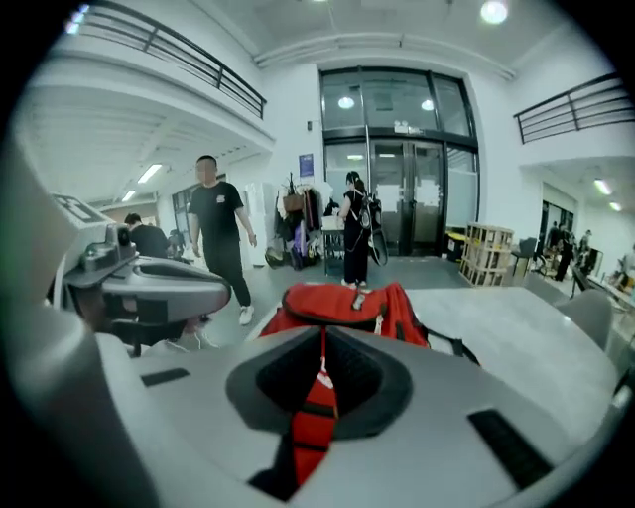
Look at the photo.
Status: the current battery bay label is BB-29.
Question: Who is nearer to the camera, the backpack near (x=342, y=303) or point (x=406, y=220)?
Answer: The backpack near (x=342, y=303) is nearer the lens.

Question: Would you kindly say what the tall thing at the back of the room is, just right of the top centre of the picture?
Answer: Glass doors with windows above

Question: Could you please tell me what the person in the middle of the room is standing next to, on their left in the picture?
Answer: A rack of hanging clothes and bags

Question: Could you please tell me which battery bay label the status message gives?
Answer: BB-29

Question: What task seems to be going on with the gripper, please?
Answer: Handling a red bag by its strap

